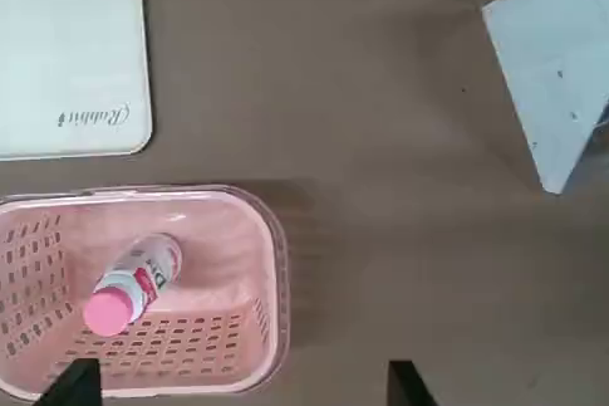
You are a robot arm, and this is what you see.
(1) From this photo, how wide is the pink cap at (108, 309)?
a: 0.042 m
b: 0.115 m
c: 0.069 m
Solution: a
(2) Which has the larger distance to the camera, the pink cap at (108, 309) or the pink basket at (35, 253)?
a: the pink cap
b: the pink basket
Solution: b
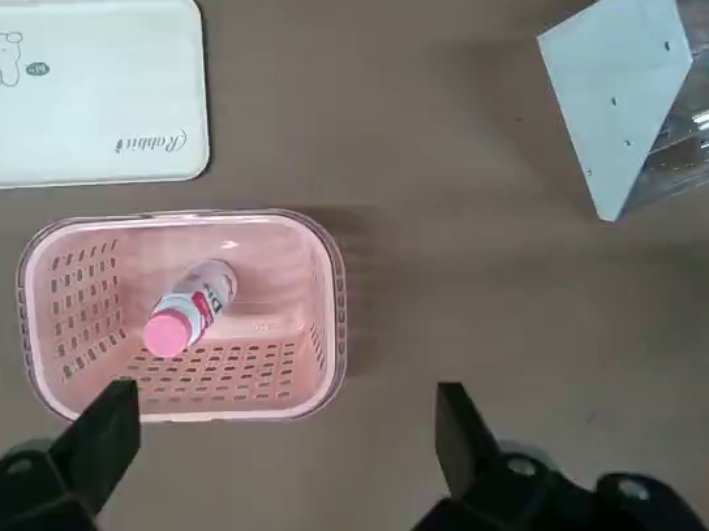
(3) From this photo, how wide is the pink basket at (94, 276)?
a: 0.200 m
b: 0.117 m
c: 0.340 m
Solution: a
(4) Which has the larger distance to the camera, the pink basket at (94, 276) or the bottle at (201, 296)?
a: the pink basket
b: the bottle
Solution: a
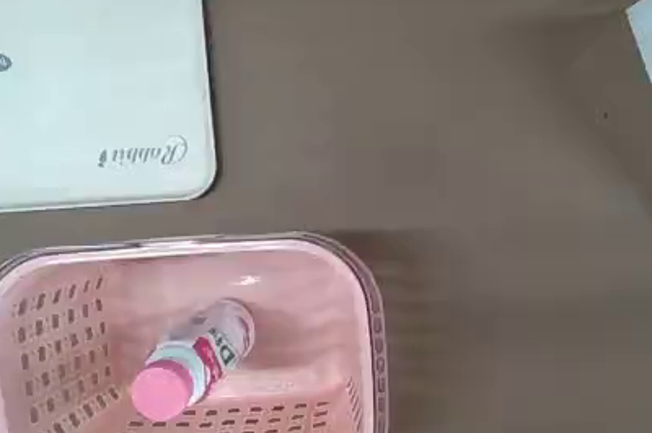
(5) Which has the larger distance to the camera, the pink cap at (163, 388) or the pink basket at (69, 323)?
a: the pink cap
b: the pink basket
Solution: b
